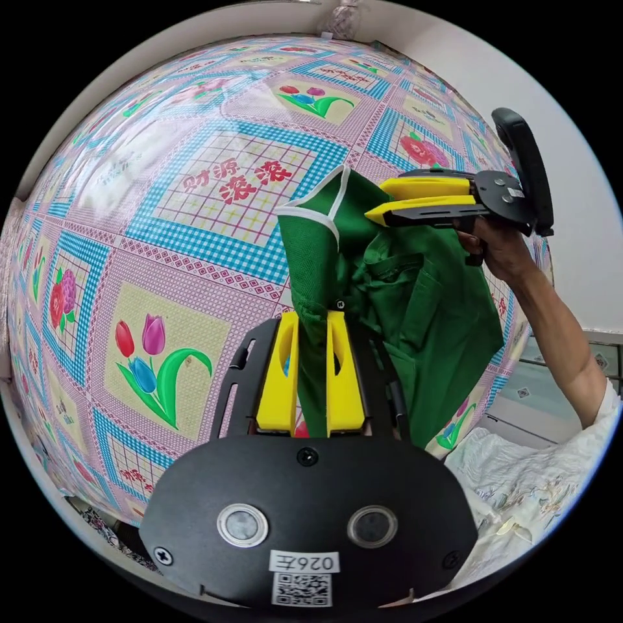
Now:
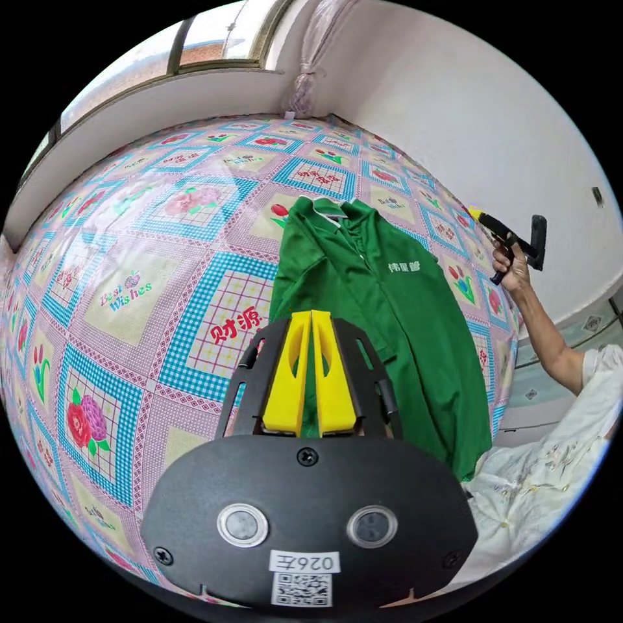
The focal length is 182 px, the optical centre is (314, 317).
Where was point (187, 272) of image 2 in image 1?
[177, 138]
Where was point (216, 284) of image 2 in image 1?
[203, 143]
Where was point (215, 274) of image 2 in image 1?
[204, 135]
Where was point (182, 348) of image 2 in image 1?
[152, 200]
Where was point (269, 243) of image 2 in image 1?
[269, 110]
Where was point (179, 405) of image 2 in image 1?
[135, 257]
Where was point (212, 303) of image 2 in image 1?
[193, 157]
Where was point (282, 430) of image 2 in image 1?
on the gripper
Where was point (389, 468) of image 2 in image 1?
on the gripper
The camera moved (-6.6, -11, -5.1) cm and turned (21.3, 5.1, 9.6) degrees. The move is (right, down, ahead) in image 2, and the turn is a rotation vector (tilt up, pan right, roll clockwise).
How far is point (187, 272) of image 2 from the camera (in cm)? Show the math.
Match in image 1: (177, 138)
Lens distortion: too large to triangulate
Depth ≈ 28.4 cm
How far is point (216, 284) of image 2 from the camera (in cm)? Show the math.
Match in image 1: (203, 143)
Lens distortion: too large to triangulate
Depth ≈ 29.3 cm
